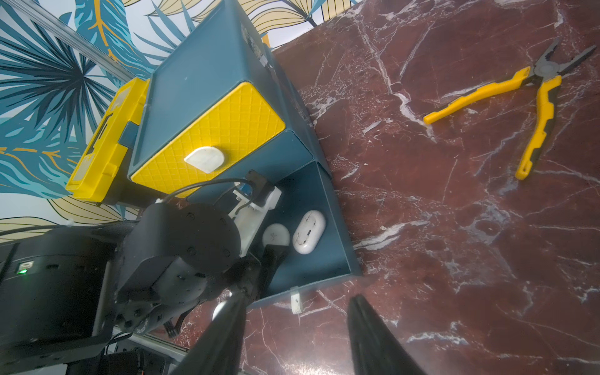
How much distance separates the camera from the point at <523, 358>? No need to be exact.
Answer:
around 198 millimetres
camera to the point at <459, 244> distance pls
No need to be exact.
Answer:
around 251 millimetres
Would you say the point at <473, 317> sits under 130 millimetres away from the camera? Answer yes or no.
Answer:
no
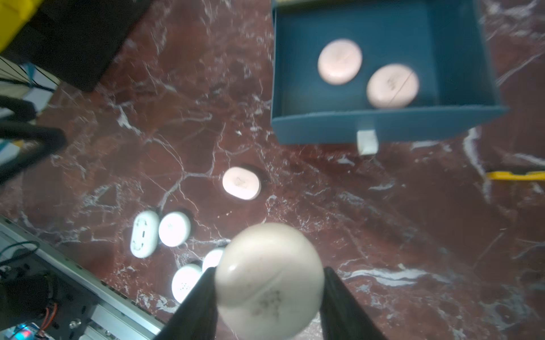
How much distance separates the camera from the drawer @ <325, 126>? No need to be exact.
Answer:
around 189 millimetres
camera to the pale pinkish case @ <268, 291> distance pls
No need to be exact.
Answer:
around 80 millimetres
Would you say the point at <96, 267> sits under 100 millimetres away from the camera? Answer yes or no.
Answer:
no
